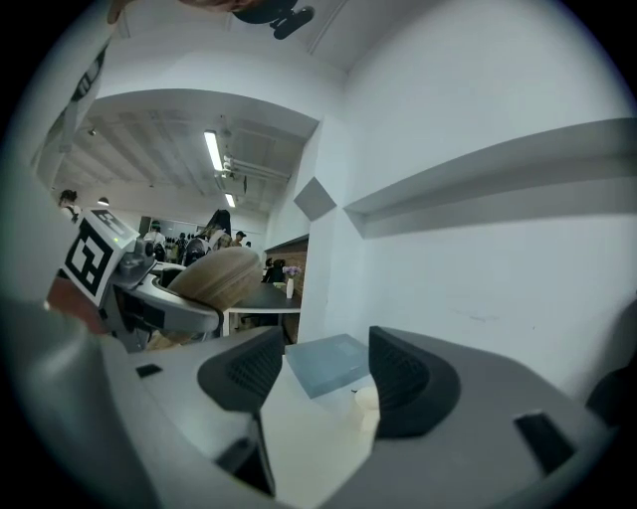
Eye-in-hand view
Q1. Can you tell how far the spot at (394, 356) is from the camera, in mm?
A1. Somewhere near 64 mm.

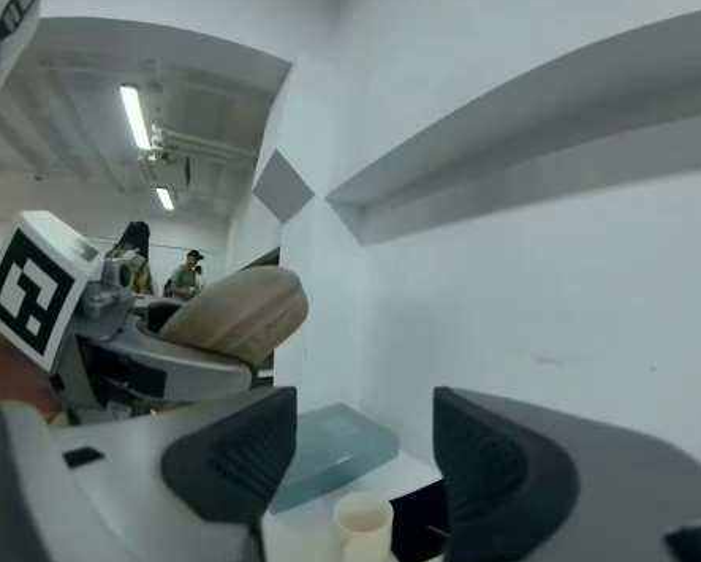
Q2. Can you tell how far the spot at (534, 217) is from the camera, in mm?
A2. Somewhere near 368 mm.

